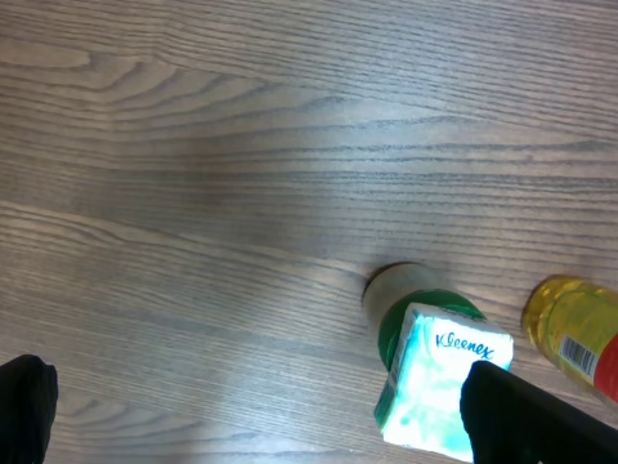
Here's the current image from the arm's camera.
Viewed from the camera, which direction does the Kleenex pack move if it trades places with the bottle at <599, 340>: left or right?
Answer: Right.
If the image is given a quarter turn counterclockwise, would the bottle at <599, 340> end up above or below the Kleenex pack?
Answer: Above.
